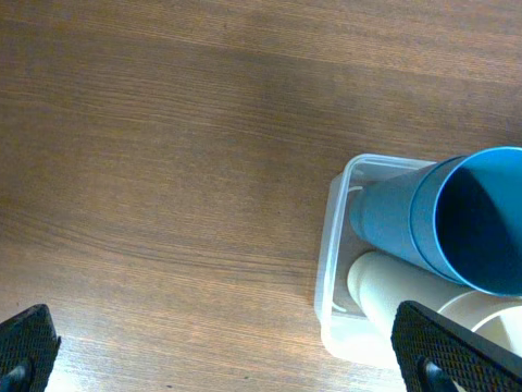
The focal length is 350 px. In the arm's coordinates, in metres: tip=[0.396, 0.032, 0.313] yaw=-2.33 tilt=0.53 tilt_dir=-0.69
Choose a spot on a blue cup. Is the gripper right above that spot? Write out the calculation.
Blue cup: at (472, 217)
Where the gripper would land: (238, 246)
Gap right in the image ≈ 0.195 m
Gap up in the image ≈ 0.032 m
Image right, in the arm's axes = (cos(yaw), sin(yaw)) = (cos(-2.33), sin(-2.33)) = (-0.688, -0.725)
Image up, in the arm's axes = (-sin(yaw), cos(yaw)) = (0.725, -0.688)
Move = gap right × image right + gap up × image up = 0.195 × (-0.688, -0.725) + 0.032 × (0.725, -0.688) = (-0.111, -0.163) m
New position = tip + move = (0.396, 0.032) + (-0.111, -0.163) = (0.285, -0.131) m
Distance to move = √((-0.111)² + (-0.163)²) = 0.197 m
Lined up (within 0.02 m)? 0.197 ≥ 0.02, so no
